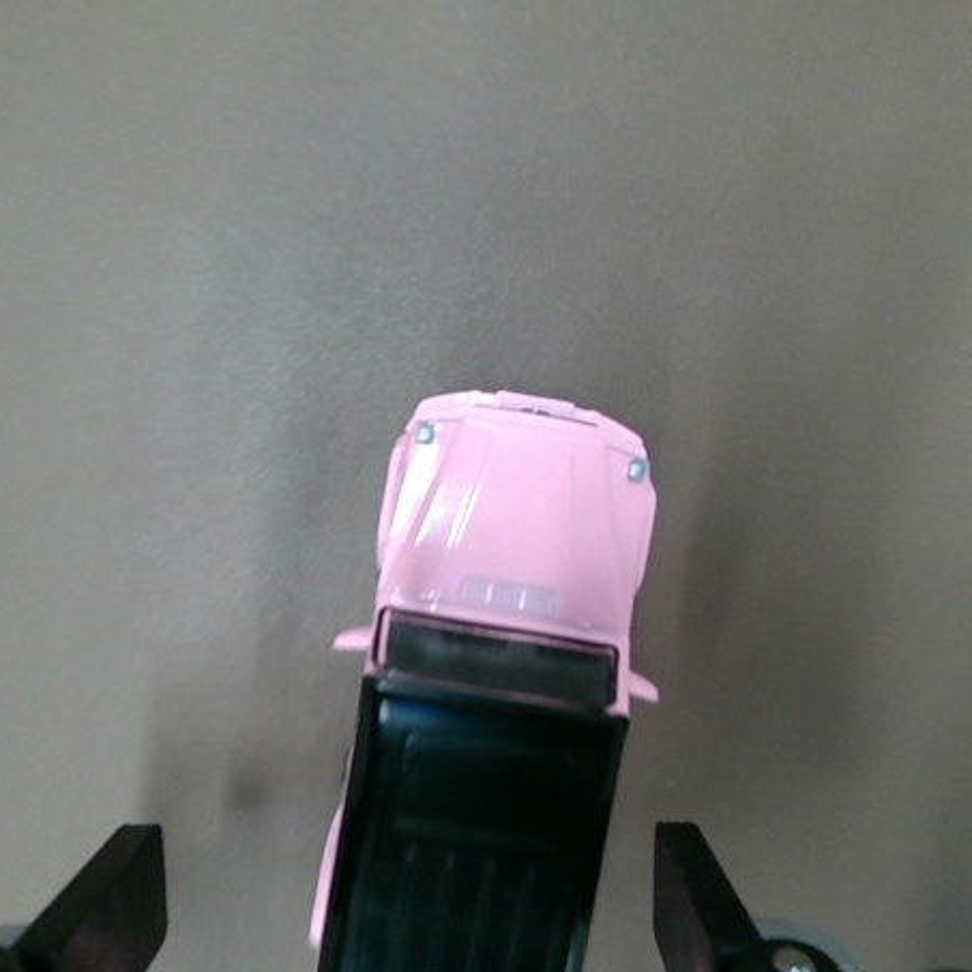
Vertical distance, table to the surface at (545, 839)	2.0 inches
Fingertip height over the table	0.7 inches
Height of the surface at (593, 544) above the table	1.5 inches
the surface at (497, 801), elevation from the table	2.0 inches
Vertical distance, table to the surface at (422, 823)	2.0 inches
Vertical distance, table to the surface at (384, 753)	2.0 inches
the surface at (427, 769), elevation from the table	2.0 inches
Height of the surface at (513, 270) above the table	0.0 inches
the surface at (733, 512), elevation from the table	0.0 inches
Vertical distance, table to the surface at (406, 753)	2.0 inches
